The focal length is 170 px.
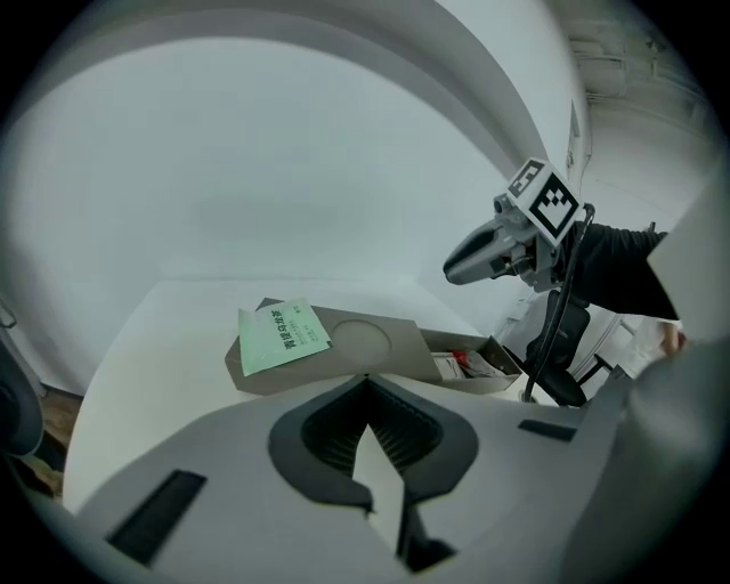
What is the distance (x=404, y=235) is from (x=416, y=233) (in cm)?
5.2

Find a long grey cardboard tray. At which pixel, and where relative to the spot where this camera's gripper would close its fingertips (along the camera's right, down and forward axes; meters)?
(376, 340), offset (0.007, 0.011, 0.113)

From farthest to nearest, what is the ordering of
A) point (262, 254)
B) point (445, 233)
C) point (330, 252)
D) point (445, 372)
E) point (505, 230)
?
point (445, 233)
point (330, 252)
point (262, 254)
point (445, 372)
point (505, 230)

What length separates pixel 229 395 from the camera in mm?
156

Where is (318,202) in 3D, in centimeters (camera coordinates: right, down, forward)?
(-11.1, -21.1, 37.1)

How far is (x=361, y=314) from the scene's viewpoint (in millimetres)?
263

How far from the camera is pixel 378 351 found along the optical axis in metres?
0.204

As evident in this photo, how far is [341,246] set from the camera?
17.95 inches

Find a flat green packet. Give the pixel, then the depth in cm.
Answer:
(281, 335), 17.1 cm

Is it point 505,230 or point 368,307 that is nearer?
point 505,230

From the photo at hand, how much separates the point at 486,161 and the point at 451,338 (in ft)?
2.291

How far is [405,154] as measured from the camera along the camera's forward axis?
38.7 centimetres

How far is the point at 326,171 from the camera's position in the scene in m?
0.341

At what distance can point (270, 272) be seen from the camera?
15.83 inches

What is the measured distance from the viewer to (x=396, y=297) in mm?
497

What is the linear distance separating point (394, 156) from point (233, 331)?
530mm

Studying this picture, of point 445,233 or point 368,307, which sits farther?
point 445,233

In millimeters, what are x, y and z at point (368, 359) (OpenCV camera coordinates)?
(4, 78, 189)

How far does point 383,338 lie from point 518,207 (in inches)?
9.79
